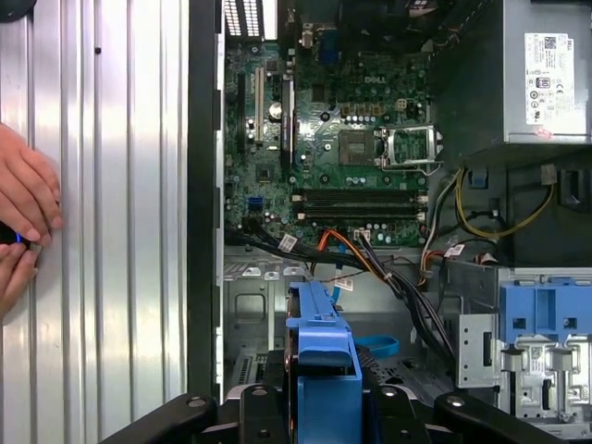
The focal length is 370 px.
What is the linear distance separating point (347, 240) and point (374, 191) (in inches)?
3.17

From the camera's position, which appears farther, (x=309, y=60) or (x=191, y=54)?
(x=309, y=60)

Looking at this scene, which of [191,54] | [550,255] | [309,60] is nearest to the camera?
[191,54]

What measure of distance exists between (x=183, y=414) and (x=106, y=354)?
418mm

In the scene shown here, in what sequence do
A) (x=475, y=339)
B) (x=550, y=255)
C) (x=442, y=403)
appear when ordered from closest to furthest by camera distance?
(x=442, y=403) → (x=475, y=339) → (x=550, y=255)

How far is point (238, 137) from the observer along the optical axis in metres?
0.436

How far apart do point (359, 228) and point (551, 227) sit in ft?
0.648

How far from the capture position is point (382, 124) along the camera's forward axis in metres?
0.445

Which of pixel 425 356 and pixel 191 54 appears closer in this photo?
pixel 191 54

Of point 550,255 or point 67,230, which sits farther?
point 67,230

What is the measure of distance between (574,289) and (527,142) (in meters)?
0.128

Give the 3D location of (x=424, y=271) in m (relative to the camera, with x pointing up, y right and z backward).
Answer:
(-0.051, 0.150, -0.423)

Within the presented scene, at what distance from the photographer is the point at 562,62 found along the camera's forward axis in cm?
30.9

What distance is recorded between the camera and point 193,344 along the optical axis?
0.277 metres

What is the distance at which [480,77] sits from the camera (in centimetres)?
34.2

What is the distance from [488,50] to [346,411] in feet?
1.134

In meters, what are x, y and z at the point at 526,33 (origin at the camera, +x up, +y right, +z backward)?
(0.165, 0.198, -0.309)

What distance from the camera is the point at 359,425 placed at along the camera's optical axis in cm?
11.1

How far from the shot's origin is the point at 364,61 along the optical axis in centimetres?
44.6

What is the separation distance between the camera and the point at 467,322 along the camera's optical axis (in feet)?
0.982

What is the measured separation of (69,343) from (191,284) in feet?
0.906

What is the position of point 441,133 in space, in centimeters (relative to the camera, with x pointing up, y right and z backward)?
(10.9, 17.1, -42.5)

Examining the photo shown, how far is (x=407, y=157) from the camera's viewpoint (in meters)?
0.447
